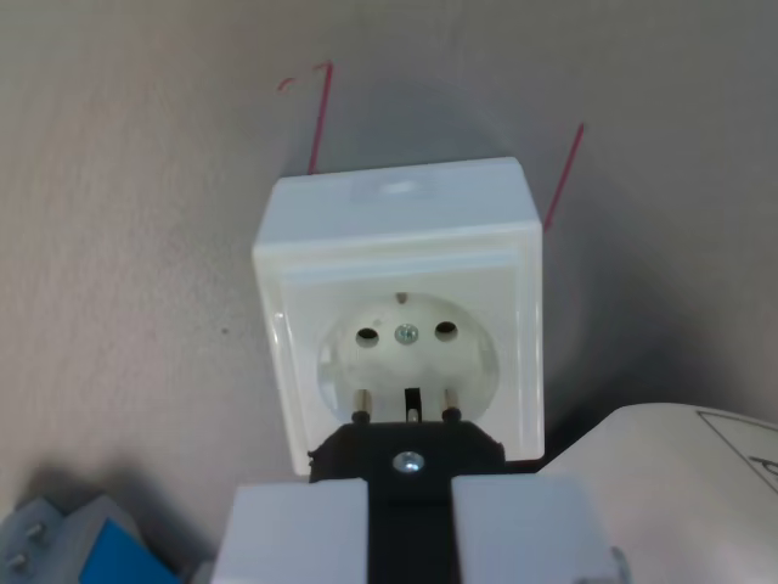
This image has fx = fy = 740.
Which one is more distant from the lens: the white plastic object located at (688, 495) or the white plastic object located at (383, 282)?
Farther: the white plastic object located at (688, 495)
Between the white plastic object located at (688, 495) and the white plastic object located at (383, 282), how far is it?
roughly 129 mm
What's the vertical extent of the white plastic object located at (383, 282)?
I'd say 52 mm.
